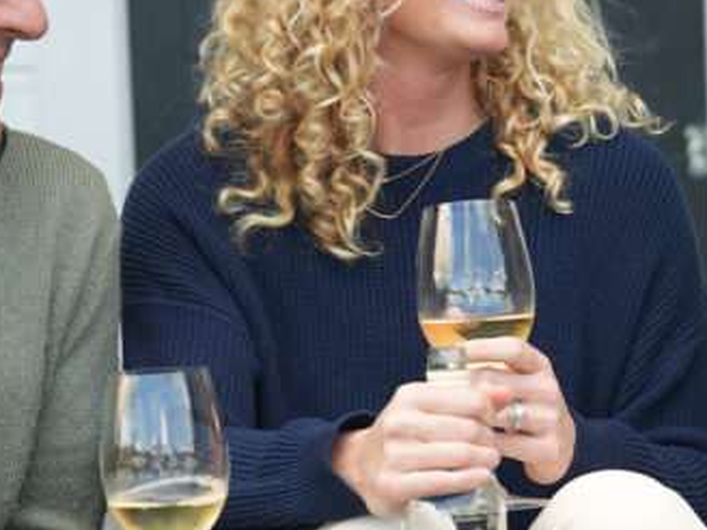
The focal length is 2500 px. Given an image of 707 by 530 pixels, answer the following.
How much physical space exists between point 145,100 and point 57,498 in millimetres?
2360

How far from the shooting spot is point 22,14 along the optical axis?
8.90ft

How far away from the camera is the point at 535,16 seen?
125 inches

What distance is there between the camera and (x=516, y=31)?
314cm

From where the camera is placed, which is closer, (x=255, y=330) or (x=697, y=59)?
(x=255, y=330)

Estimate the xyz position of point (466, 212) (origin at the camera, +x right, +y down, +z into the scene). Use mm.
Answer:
(108, -51, 2388)

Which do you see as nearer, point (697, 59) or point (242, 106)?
point (242, 106)

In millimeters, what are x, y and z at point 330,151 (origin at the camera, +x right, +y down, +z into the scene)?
(-27, -136, 3010)

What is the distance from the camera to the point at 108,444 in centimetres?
231

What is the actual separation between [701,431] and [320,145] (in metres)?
0.57

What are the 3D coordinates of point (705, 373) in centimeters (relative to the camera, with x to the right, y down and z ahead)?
(42, 13, 299)

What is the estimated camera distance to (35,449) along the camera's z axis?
108 inches

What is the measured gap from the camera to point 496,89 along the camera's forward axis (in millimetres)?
3092

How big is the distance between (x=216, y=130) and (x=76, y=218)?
0.29 m

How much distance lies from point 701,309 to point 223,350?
587mm

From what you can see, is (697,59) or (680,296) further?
(697,59)

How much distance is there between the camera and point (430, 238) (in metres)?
2.41

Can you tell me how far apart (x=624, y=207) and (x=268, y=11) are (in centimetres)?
51

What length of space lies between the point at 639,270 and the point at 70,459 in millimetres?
723

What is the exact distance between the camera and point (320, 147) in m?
3.01

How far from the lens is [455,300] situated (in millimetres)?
2401
